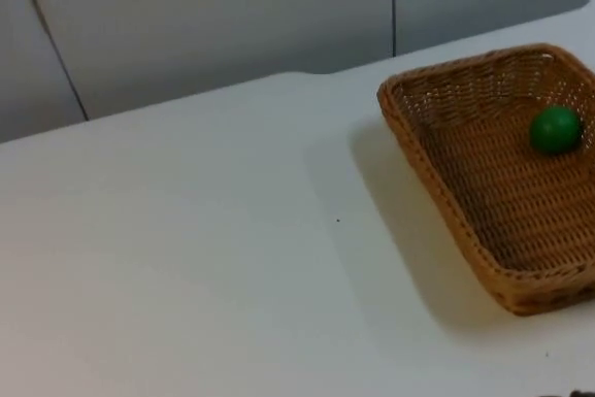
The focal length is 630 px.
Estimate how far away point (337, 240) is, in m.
0.571
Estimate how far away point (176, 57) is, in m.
0.757
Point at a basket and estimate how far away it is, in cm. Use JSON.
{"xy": [555, 232], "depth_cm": 54.0}
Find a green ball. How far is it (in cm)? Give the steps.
Location: (555, 131)
Endpoints: (556, 106), (556, 153)
Span in the image = 153 − 106 = 47 px
Real span ≈ 4.3 cm
Distance = focal length × real span ÷ span in the image = 630 × 4.3 ÷ 47 = 57.6 cm
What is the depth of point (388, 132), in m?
0.675
